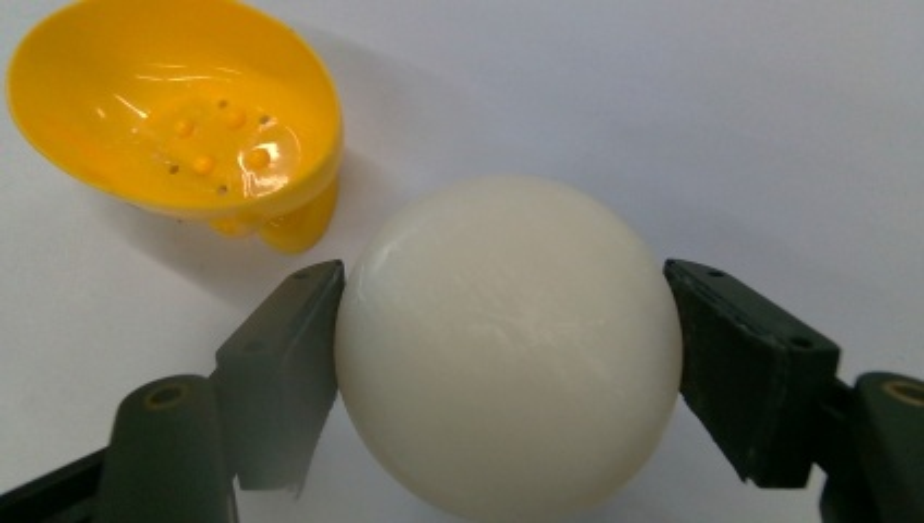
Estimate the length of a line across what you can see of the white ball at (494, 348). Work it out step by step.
True size ≈ 6.1 cm
Edges: (336, 348), (681, 348)
Size in the image = 681 − 336 = 345 px
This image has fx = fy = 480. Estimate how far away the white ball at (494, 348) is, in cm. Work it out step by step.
Distance from the camera = focal length × true size ÷ size in the image = 480 × 6.1 ÷ 345 = 8.5 cm
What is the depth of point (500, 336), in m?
0.08
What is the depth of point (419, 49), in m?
0.21
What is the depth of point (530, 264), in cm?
8.0
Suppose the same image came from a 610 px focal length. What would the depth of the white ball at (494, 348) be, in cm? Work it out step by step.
Distance from the camera = focal length × true size ÷ size in the image = 610 × 6.1 ÷ 345 = 10.8 cm
